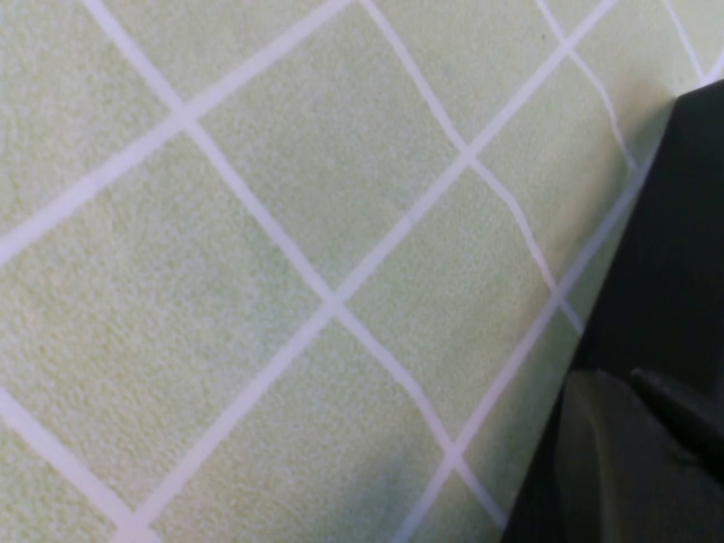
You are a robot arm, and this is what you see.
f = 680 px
Input: The case at x=668, y=283 — depth (mm)? Digits only.
Output: 155
Input: Guess how far point x=391, y=333 is from the lens. (Unit: mm) Digits only.
Output: 127
Input: Between point x=516, y=281 and point x=23, y=484, what's closest to the camera?
Output: point x=23, y=484
Input: How far is point x=232, y=453 from me, looking through this camera (mm)? Digits only.
Output: 106
Input: How far is point x=33, y=321 from me, looking through this camera (mm)? Digits only.
Output: 93
Input: Let me know the depth of point x=531, y=350. (Unit: mm) Digits only.
Output: 148
